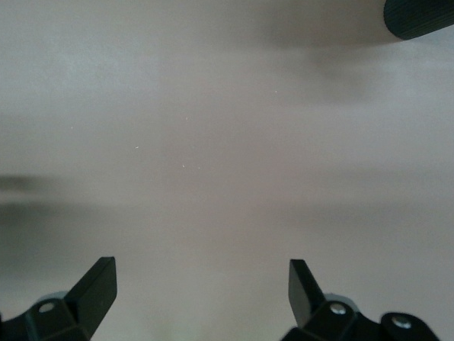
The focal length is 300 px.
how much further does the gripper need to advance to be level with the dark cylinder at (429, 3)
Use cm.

around 25.1 centimeters

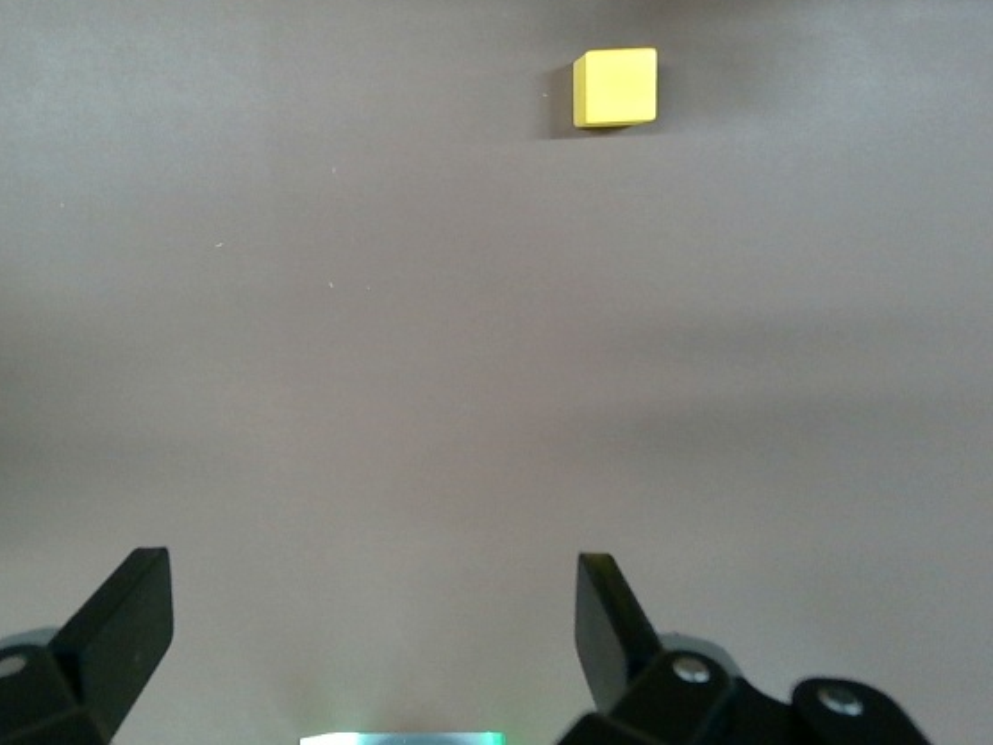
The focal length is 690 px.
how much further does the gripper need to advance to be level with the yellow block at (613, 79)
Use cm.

around 34.2 centimeters

